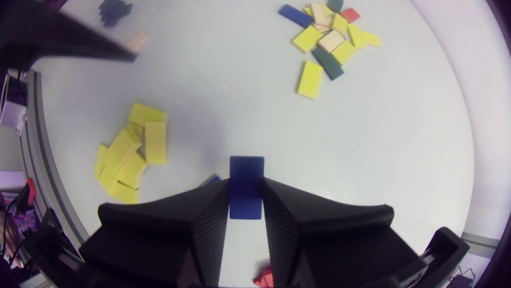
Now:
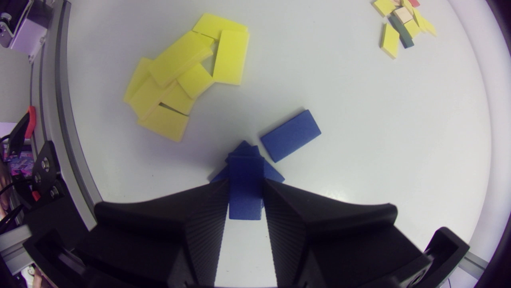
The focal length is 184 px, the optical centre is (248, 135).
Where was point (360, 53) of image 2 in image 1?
[271, 108]
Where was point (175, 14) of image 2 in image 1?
[115, 103]
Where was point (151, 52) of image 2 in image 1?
[105, 139]
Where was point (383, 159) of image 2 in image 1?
hidden
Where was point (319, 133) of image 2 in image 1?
hidden
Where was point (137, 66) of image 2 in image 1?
[98, 152]
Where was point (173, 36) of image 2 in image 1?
[117, 125]
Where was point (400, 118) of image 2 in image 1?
[324, 158]
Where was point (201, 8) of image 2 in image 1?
[132, 96]
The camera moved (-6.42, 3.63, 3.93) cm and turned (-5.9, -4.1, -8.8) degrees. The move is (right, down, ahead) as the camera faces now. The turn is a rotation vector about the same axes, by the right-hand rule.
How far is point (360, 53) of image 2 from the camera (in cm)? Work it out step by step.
In image 1: (271, 108)
Lens distortion: too large to triangulate
Depth ≈ 13.5 cm
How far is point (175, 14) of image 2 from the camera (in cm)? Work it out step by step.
In image 1: (115, 103)
Lens distortion: too large to triangulate
Depth ≈ 13.4 cm
